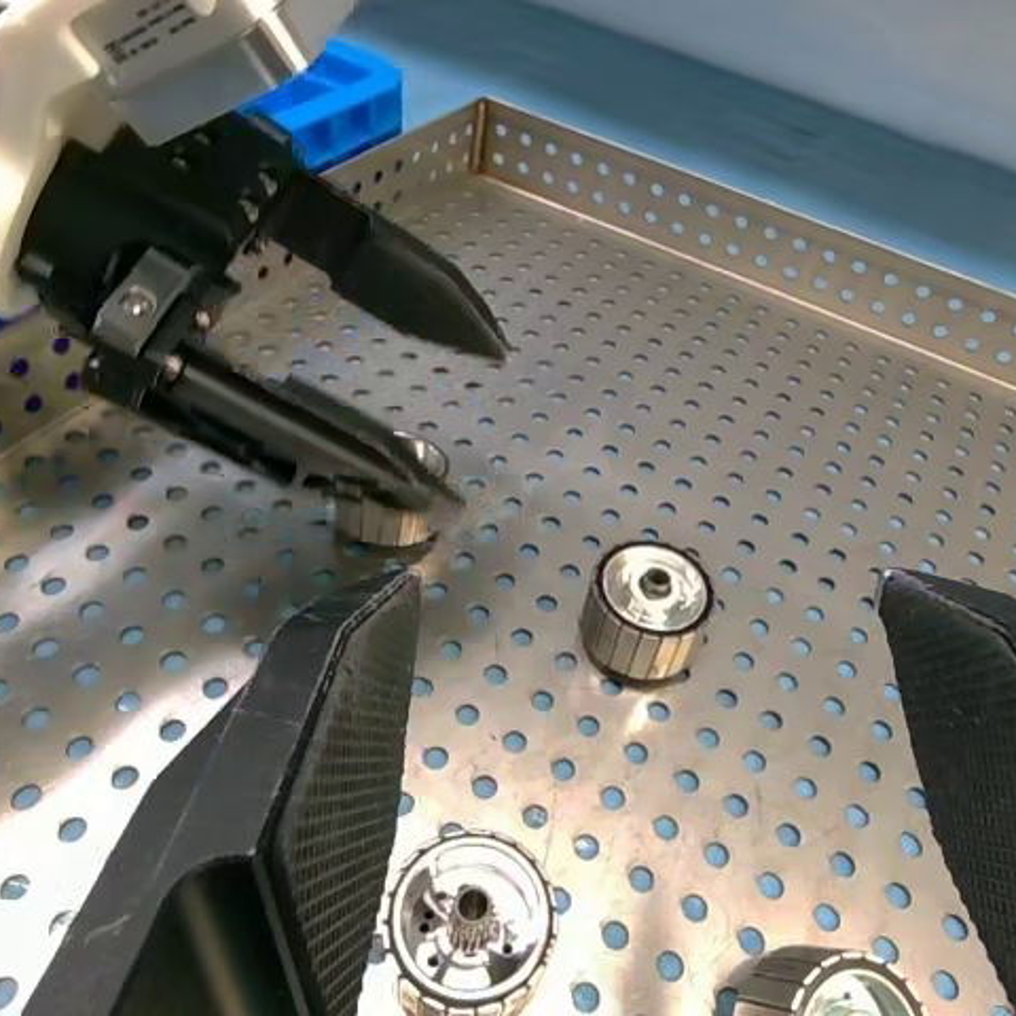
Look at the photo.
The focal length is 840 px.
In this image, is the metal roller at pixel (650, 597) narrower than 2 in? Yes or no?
Yes.
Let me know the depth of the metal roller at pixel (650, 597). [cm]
Approximately 23.3 cm.
